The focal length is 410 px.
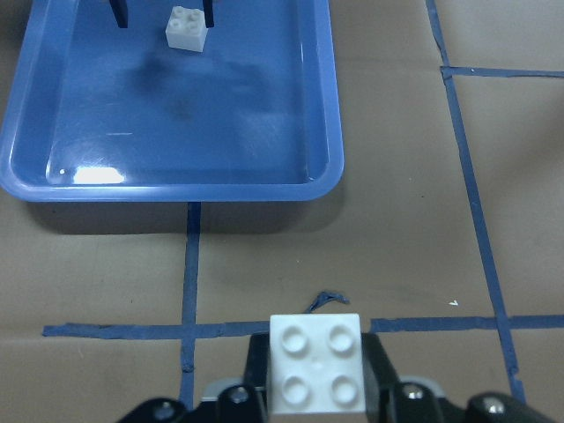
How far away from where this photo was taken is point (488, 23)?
0.433 metres

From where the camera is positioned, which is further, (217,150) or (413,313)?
(217,150)

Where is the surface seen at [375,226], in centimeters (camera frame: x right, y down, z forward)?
(7.6, 1.2, 33.8)

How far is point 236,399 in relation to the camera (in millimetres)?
110

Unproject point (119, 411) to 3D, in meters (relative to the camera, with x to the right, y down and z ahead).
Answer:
(-0.111, 0.134, 0.275)

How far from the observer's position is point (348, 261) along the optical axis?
32.5 cm

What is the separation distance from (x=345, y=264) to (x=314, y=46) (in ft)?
0.652

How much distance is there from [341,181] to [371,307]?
0.108 metres

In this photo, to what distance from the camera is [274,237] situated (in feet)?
1.075

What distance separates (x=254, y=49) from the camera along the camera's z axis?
397mm

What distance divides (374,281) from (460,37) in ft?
0.915

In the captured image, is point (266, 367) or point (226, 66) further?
point (226, 66)

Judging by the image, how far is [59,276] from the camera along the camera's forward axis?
304mm

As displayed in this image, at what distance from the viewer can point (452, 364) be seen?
0.989ft

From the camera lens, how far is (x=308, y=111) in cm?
37.0

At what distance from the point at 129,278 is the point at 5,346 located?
0.307ft

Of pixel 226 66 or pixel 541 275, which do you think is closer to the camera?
pixel 541 275
